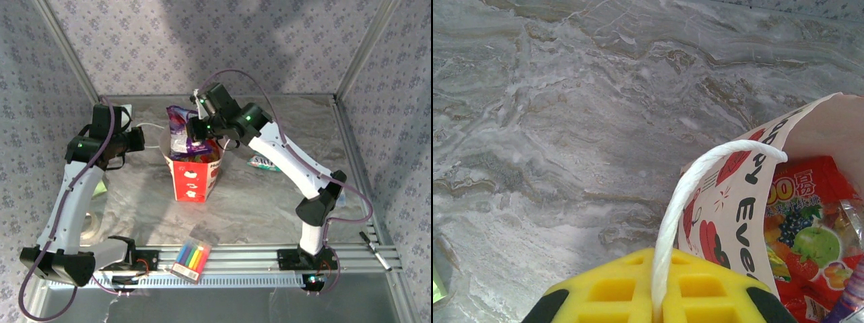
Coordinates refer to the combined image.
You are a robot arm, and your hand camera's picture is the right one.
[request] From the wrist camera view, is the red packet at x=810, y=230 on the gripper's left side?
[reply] No.
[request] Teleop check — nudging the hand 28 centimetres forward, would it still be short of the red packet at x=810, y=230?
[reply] No.
